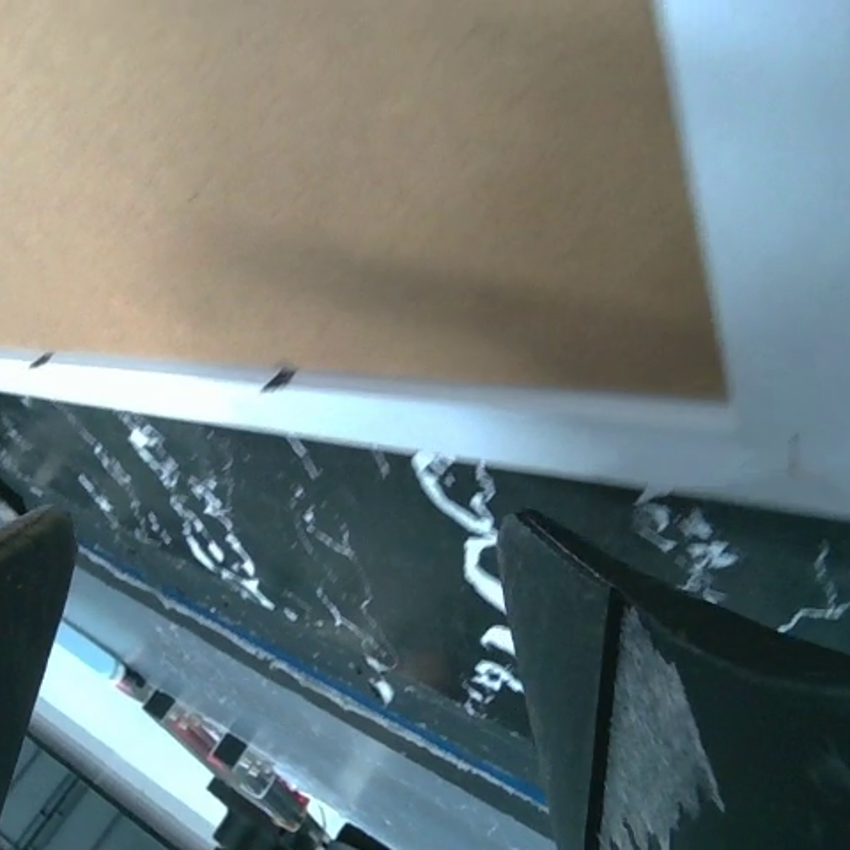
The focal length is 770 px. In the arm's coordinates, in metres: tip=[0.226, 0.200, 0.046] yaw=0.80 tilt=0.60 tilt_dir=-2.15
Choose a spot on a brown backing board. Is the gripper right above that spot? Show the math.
Brown backing board: at (317, 185)
Spot straight below the gripper: (355, 427)
Gap right in the picture: about -0.013 m
Gap up in the picture: about 0.055 m
Picture right, in the arm's axes = (cos(yaw), sin(yaw)) = (cos(0.80), sin(0.80)) = (0.697, 0.717)
Picture up, in the arm's axes = (-sin(yaw), cos(yaw)) = (-0.717, 0.697)
Move = gap right * picture right + gap up * picture up = -0.013 * (0.697, 0.717) + 0.055 * (-0.717, 0.697) = (-0.048, 0.029) m
New position = tip + move = (0.226, 0.200) + (-0.048, 0.029) = (0.178, 0.229) m
Distance to move = sqrt((-0.048)^2 + 0.029^2) = 0.056 m
Lined up (within 0.02 m)? 0.056 >= 0.02, so no
